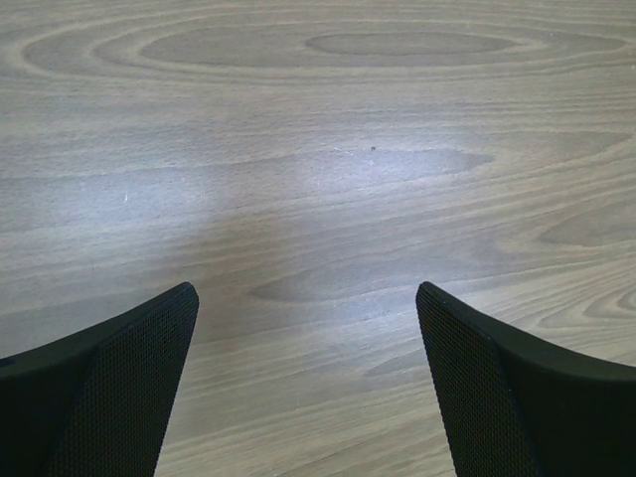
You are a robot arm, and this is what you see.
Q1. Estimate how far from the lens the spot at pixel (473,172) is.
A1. 0.276 metres.

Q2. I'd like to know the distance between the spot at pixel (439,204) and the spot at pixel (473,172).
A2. 0.036 metres.

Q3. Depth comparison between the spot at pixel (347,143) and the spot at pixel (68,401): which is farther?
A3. The spot at pixel (347,143).

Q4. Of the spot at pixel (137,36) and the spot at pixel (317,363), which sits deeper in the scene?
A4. The spot at pixel (317,363).

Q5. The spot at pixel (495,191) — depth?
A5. 0.282 metres.

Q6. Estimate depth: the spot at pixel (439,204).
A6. 0.270 metres.

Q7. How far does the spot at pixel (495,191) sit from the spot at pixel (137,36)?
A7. 0.251 metres.

